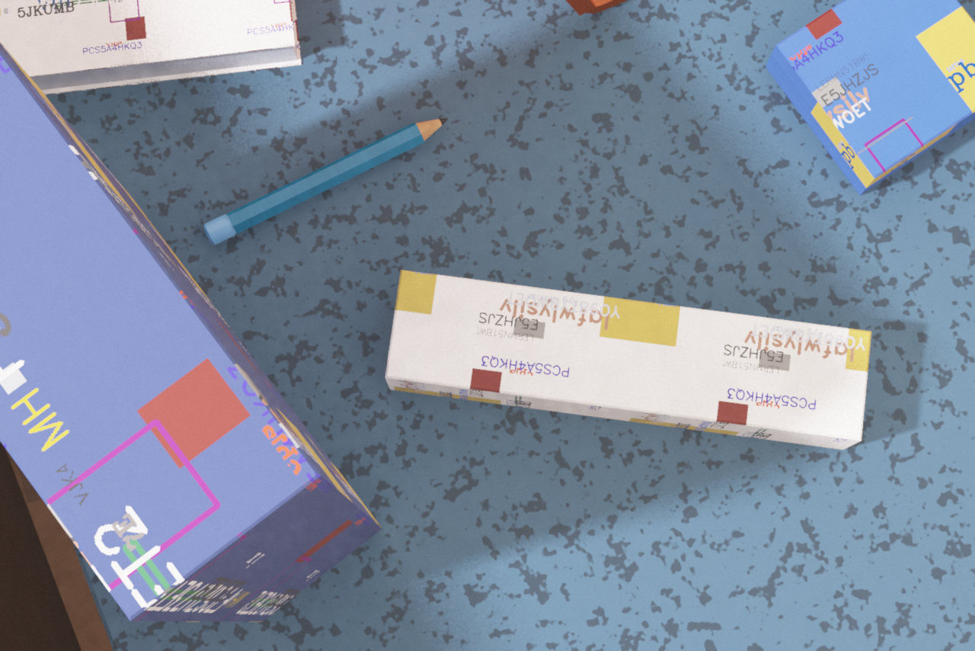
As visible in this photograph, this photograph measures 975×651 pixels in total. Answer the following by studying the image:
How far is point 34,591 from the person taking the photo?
54.04 inches

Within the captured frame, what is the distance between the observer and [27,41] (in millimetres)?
700

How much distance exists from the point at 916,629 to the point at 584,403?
0.168m

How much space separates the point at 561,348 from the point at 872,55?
0.183m

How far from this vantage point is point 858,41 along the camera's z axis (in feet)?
2.278

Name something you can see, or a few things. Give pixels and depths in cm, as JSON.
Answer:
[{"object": "box", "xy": [628, 360], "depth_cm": 66.3}]

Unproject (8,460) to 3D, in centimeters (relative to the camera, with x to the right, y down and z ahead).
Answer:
(-42.8, 12.0, 147.1)

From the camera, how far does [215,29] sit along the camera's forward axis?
0.700m

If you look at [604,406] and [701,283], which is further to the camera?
[701,283]

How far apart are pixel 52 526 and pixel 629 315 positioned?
93.0 cm

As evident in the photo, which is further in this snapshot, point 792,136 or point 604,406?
point 792,136

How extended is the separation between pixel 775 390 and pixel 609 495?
84 mm

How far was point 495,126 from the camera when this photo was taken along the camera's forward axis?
718 mm

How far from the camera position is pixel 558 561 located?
2.247ft

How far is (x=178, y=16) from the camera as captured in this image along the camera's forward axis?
2.301 feet

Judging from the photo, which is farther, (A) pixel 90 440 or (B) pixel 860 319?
(B) pixel 860 319

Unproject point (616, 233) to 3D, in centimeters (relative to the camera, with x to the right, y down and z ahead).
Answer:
(5.6, -4.0, 71.0)

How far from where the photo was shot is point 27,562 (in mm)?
1389
